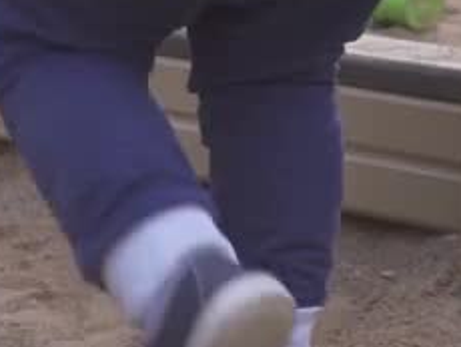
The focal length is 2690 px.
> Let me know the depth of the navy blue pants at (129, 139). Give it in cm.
145 centimetres
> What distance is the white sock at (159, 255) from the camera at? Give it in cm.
140 centimetres
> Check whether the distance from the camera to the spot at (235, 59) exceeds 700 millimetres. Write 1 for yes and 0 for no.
1
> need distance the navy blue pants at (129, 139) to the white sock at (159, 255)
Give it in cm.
8 centimetres
